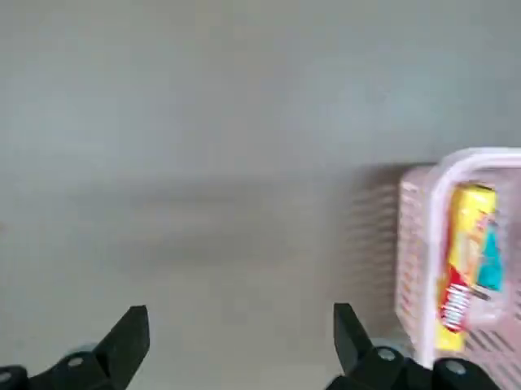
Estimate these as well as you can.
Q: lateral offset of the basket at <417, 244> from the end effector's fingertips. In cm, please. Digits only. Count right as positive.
17.3
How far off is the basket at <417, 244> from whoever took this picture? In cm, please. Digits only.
33.3
